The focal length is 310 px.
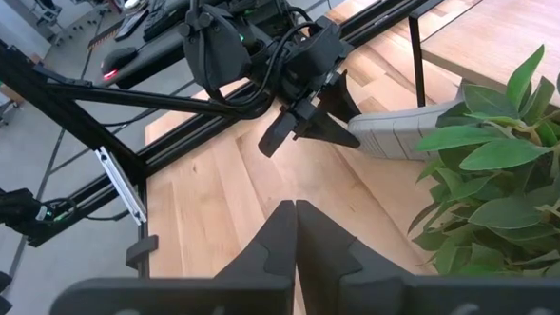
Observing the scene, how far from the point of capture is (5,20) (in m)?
4.726

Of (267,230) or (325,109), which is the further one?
(325,109)

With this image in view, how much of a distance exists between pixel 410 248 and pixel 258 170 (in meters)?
0.248

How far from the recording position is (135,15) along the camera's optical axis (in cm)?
111.6

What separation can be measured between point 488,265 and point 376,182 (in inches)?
7.99

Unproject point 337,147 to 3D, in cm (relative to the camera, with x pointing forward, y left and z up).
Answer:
(45.2, -8.4, 1.4)

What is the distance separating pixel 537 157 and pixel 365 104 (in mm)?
342

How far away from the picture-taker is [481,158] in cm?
16.6

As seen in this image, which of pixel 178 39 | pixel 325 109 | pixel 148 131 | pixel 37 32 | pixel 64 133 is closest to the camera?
pixel 325 109

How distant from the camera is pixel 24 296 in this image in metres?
1.882

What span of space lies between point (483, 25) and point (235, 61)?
0.733 ft

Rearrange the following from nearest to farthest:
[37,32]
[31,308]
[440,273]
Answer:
[440,273] → [31,308] → [37,32]

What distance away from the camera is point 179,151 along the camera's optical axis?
595mm

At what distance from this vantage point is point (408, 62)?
1.646 ft

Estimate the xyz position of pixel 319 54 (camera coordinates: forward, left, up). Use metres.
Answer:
(0.320, -0.041, 0.106)

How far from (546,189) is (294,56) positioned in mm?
240

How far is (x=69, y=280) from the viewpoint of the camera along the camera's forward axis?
1.803 meters

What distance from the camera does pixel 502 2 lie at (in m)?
0.283

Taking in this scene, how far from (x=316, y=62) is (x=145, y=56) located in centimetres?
68.6

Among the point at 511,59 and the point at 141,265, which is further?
the point at 141,265

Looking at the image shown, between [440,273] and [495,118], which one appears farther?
[440,273]

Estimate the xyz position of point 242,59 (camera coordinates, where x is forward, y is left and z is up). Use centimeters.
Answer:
(29.2, 3.6, 9.3)

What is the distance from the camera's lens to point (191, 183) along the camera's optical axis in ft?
1.767
